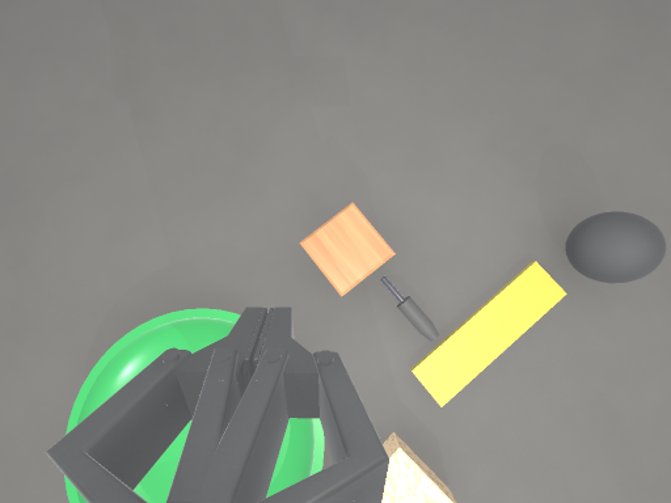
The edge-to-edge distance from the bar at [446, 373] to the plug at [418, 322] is 0.2 inches.
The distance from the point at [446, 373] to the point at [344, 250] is 3.6 inches.
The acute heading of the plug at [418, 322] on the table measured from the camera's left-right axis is 50°.
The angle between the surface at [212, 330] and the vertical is 54°.
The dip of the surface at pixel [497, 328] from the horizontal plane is 0°.
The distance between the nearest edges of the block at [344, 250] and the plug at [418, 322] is 0.2 inches.
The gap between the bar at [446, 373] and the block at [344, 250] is 2.2 inches.
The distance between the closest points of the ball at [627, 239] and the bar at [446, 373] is 0.5 inches.
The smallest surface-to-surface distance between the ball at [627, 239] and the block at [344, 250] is 3.9 inches.
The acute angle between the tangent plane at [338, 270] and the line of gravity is 90°.
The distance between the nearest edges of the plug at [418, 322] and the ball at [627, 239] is 3.2 inches.
